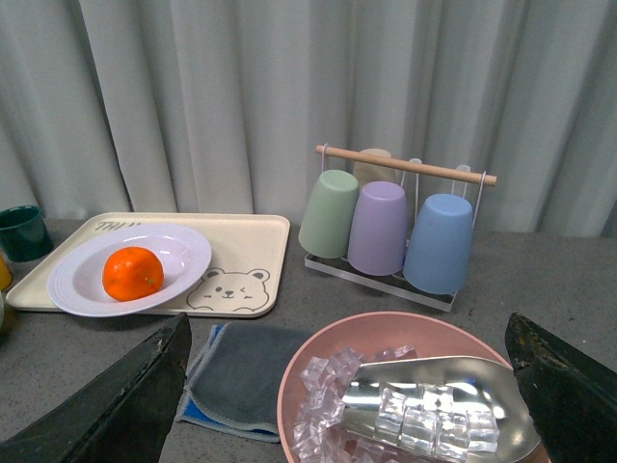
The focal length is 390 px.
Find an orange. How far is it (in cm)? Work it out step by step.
Position in the image: (133, 275)
Endpoints: (125, 247), (138, 298)
Size in the image = sqrt((138 - 125)^2 + (298 - 247)^2) = 53 px
Physical size ≈ 7.3 cm
Depth = focal length * physical size / size in the image = 390 * 7.3 / 53 = 53.7 cm
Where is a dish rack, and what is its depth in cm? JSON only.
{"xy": [395, 285], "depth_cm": 54.7}
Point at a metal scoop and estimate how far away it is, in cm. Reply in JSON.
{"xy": [483, 383], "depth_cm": 30.2}
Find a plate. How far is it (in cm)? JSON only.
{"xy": [183, 250], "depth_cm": 63.2}
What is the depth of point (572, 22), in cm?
54.6
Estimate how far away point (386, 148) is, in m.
0.657
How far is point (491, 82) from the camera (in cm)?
59.0
